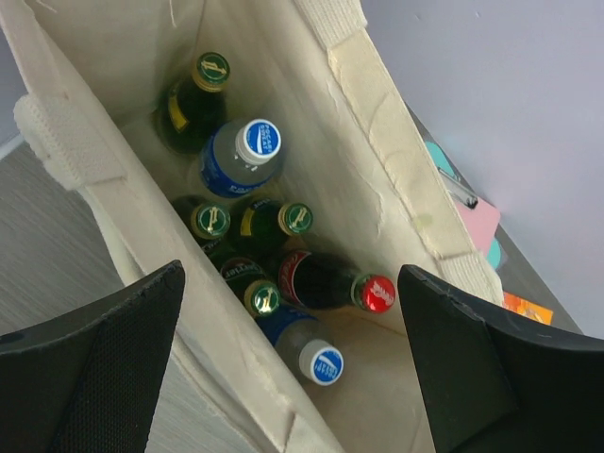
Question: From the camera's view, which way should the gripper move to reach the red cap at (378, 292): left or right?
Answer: right

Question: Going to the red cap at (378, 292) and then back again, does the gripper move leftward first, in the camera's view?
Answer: no

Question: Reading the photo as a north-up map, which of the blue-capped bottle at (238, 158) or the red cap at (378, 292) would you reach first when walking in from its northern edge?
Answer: the blue-capped bottle

